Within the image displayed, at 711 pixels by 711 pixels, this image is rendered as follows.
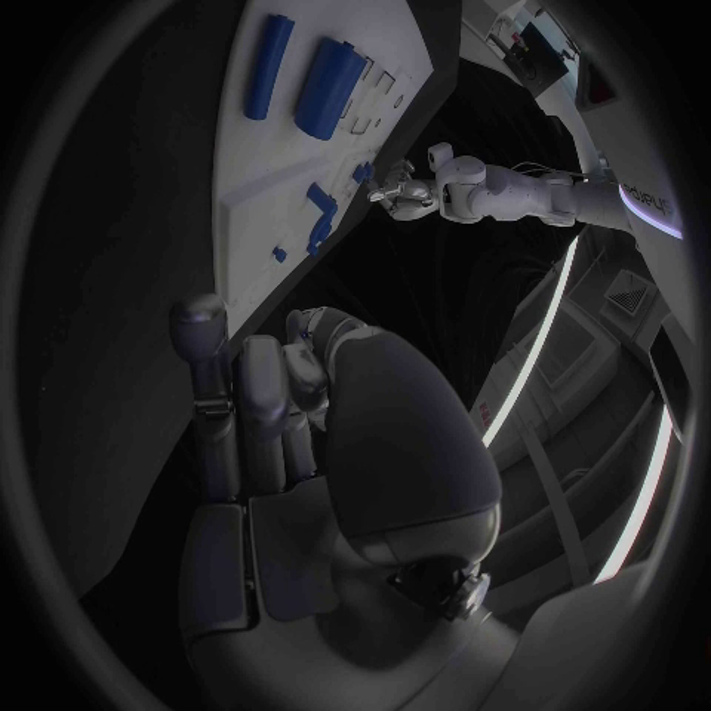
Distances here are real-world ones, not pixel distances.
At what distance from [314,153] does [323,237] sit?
0.19 metres

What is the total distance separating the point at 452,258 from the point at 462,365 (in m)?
0.57

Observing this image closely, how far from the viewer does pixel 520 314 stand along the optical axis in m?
2.44

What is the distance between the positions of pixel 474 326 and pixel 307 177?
124.8 centimetres

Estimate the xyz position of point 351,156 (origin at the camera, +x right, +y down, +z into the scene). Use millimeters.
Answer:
(2, -236, 240)

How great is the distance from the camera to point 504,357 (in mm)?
2502

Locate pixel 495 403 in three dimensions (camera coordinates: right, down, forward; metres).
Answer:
(2.064, 0.561, 2.368)

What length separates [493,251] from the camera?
94.0 cm

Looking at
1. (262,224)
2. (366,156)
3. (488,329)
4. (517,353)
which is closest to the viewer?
(262,224)

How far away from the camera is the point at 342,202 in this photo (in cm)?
36.2

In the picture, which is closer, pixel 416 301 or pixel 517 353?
pixel 416 301

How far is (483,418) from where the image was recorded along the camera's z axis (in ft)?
7.89

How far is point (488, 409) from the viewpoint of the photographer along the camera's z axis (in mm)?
2407

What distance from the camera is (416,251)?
2.911ft

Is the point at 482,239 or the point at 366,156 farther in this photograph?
the point at 482,239

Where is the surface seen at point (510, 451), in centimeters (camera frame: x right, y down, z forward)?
(231.7, 112.3, 221.4)

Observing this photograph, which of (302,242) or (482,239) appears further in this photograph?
(482,239)

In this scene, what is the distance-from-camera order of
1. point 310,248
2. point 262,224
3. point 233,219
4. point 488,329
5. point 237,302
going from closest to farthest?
point 233,219
point 262,224
point 237,302
point 310,248
point 488,329

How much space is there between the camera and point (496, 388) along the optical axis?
7.965ft

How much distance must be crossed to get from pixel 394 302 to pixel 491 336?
2.594 feet

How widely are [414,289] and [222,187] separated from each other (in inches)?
37.72

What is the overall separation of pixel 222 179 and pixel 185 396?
0.799 ft

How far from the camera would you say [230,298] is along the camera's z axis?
17.2 centimetres
